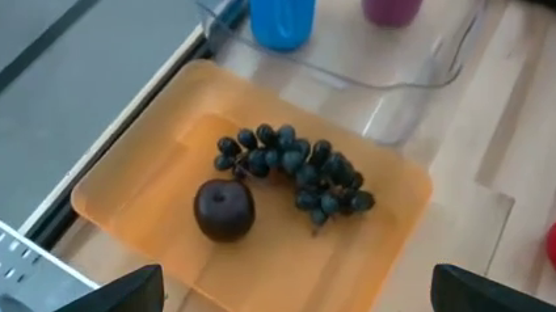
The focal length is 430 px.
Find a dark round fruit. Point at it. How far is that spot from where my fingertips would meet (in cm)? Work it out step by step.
Where the fingertips would meet: pixel (301, 279), depth ≈ 11.0 cm
Dark round fruit: pixel (224, 206), depth ≈ 36.2 cm
Ahead = object depth − fingertip depth = 36.2 − 11.0 = 25.2 cm
Right of the fingertips ≈ -4.2 cm
Down from the fingertips ≈ -1.8 cm
Total distance = √(ahead² + right² + down²) = √(25.2² + (-4.2)² + (-1.8)²) = 25.6 cm
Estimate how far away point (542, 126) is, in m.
0.454
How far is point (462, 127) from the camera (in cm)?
45.4
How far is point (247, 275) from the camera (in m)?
0.387
